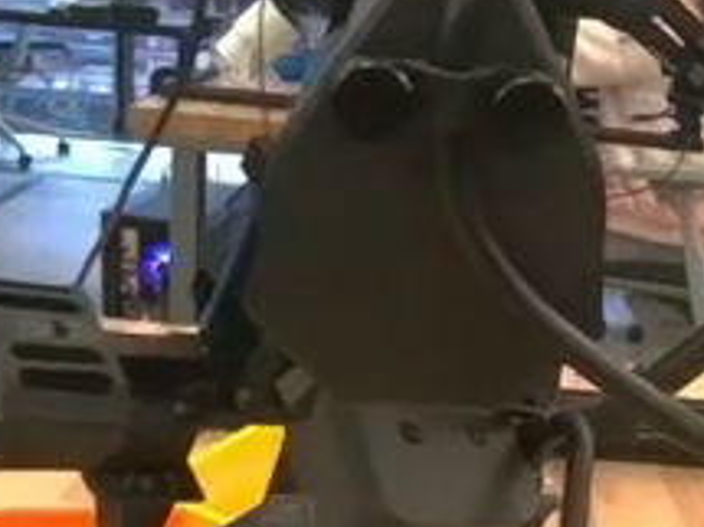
Which has more distance from the camera: the surface at [584, 315] or the surface at [535, 459]? Answer: The surface at [535, 459]
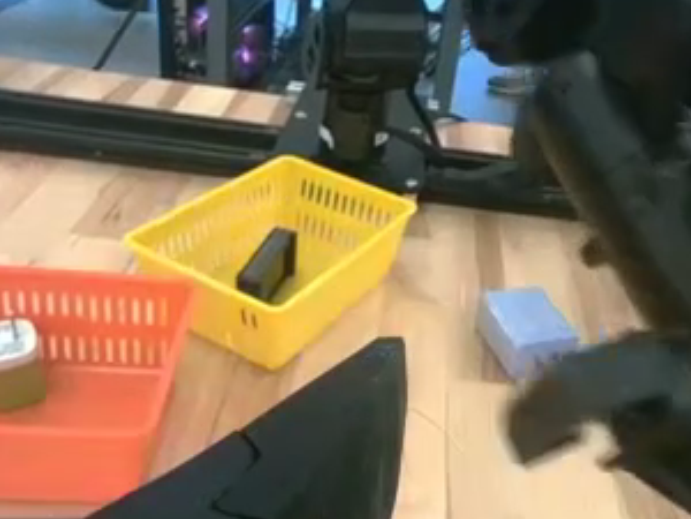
Which has more distance from the camera: the surface at [116, 303] or the surface at [528, 222]? Answer: The surface at [528, 222]
